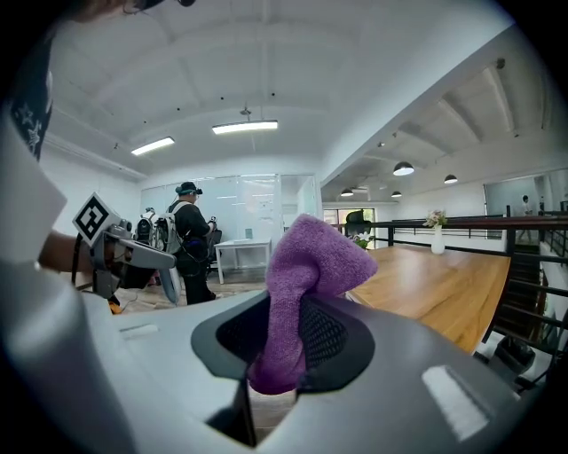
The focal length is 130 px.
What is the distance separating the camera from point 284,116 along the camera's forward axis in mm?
2640

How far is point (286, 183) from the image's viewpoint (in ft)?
11.904

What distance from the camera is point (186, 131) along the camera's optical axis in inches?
101.44

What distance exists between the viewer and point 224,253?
3.289 meters

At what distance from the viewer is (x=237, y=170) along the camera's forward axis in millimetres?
3385

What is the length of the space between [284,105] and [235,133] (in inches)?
59.00

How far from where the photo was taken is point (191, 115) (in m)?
2.127

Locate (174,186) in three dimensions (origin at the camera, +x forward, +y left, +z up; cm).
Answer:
(322.0, 330.9, 112.6)

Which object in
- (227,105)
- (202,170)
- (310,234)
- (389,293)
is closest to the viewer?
(310,234)

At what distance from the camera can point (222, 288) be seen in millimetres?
2142

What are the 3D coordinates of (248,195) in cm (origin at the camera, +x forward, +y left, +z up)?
(339.7, 100.1, 76.4)

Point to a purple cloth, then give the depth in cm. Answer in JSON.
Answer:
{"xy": [307, 274], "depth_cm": 9.8}

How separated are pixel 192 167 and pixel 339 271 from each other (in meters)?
4.573

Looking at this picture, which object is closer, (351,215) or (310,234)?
(310,234)

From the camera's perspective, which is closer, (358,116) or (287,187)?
(358,116)

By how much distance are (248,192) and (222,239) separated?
1.415 m

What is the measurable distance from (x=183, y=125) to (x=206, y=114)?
0.736 m

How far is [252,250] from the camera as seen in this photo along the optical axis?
132.70 inches
